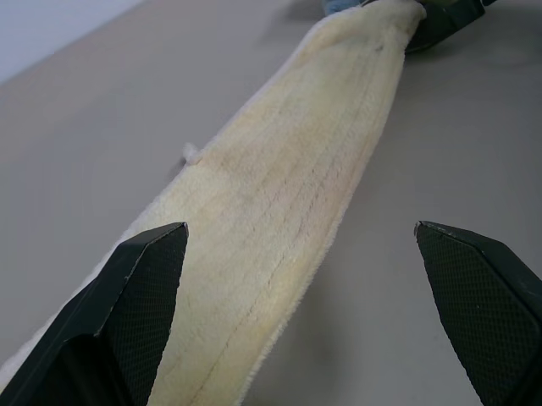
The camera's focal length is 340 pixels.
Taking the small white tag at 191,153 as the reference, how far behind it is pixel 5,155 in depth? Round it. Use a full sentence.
The depth of pixel 5,155 exceeds that of the small white tag at 191,153 by 6cm.
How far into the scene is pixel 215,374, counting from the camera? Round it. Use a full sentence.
The distance from the camera to pixel 215,374 is 14cm.
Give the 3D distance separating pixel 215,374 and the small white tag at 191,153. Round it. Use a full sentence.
The straight-line distance between pixel 215,374 and the small white tag at 191,153 is 16cm.
